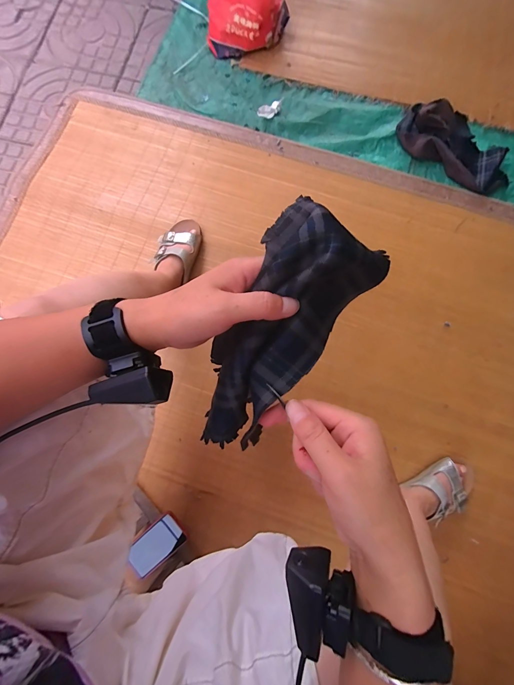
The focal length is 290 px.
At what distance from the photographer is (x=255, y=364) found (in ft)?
0.817

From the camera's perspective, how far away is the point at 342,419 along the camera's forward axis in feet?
0.737

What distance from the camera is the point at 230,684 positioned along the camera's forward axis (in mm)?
295

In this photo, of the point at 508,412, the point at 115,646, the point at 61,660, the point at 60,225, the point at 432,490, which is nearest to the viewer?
the point at 61,660

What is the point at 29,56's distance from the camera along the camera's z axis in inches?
39.79

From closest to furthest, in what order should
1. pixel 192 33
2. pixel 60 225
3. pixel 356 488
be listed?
pixel 356 488, pixel 60 225, pixel 192 33

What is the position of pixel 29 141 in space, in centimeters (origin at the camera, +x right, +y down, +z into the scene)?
(-73.4, -65.0, 95.2)

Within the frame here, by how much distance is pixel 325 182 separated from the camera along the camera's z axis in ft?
2.851

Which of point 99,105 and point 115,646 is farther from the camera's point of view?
point 99,105

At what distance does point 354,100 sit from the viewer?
0.950m

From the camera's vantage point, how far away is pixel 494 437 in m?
0.769

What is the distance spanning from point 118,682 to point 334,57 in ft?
5.142

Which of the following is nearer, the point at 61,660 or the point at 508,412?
the point at 61,660

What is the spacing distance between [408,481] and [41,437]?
764mm

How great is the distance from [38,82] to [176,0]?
0.570 metres

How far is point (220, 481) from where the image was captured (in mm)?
740

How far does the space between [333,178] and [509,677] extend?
4.373 feet

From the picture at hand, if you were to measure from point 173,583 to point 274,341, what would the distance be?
17.88 inches

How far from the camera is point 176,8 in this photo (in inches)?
41.32

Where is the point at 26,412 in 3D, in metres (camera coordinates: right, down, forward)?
(-0.223, 0.068, 0.285)

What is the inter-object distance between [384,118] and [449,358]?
0.783 m

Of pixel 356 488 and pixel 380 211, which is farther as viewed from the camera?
pixel 380 211

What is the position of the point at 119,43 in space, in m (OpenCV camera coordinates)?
(-0.477, -1.041, 1.025)
